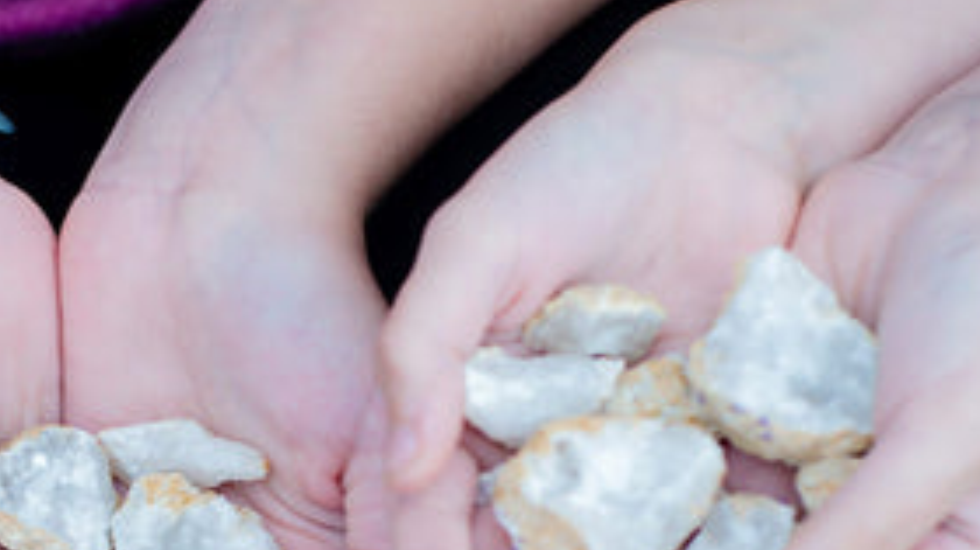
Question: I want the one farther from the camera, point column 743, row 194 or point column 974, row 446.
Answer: point column 743, row 194

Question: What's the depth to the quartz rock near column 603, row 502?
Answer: 463 mm

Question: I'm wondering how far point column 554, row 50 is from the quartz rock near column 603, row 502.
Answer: 146 mm

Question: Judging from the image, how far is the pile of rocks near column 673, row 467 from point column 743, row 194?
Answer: 68 mm

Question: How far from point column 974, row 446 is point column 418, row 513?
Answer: 97 mm

